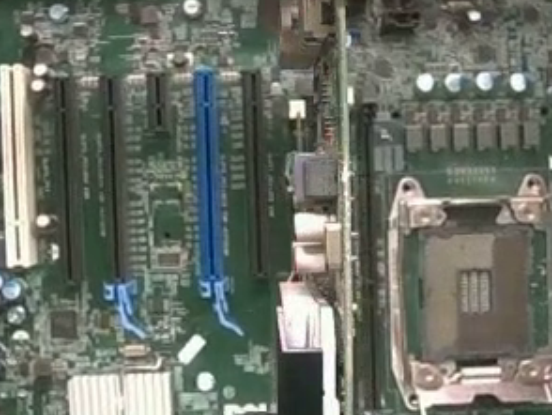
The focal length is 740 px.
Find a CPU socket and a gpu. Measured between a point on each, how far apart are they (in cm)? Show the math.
CPU socket: at (475, 293), depth ~ 32.6 cm
Gpu: at (312, 410), depth ~ 13.6 cm
Gap in the image plane ~ 8.2 cm
Depth gap = 32.6 - 13.6 = 19.0 cm
Distance = sqrt(gap in the image plane**2 + depth gap**2) = sqrt(8.2**2 + 19.0**2) = 20.7 cm
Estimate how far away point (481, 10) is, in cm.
32.5
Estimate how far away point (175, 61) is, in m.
0.320
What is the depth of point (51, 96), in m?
0.320
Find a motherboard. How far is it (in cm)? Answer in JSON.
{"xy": [145, 218], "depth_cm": 32.3}
